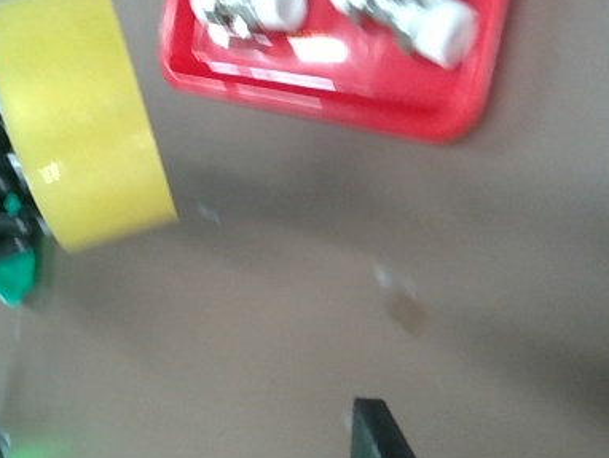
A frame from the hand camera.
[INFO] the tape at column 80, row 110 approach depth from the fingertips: 9.4 cm.
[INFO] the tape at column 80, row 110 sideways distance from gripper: Left 4.3 cm.
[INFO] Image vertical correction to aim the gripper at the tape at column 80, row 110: Up.
